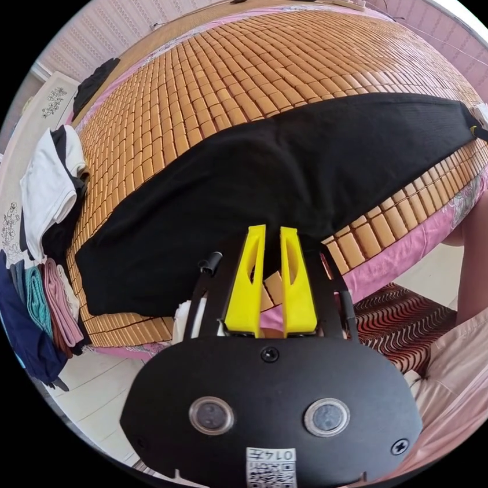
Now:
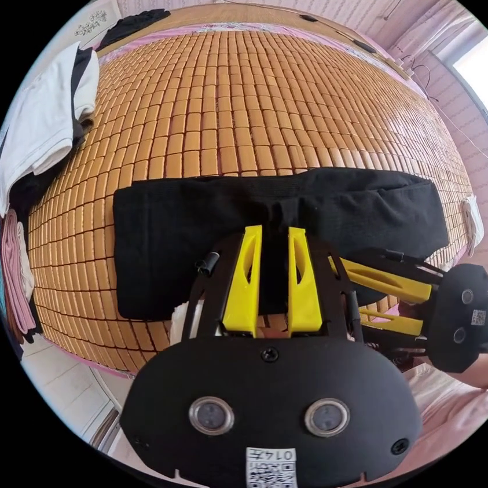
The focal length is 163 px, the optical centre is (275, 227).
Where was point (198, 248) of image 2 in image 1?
[158, 226]
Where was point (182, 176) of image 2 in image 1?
[144, 180]
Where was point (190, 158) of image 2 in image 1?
[147, 166]
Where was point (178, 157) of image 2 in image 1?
[140, 169]
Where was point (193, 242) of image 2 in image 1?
[154, 223]
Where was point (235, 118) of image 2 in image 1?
[173, 120]
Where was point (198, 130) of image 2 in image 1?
[150, 143]
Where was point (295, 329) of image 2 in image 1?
on the gripper
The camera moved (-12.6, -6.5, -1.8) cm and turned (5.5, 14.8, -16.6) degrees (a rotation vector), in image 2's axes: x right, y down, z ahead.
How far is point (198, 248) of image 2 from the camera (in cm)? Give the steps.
In image 1: (158, 226)
Lens distortion: too large to triangulate
Depth ≈ 17.5 cm
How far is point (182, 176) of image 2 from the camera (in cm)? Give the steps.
In image 1: (144, 180)
Lens distortion: too large to triangulate
Depth ≈ 18.7 cm
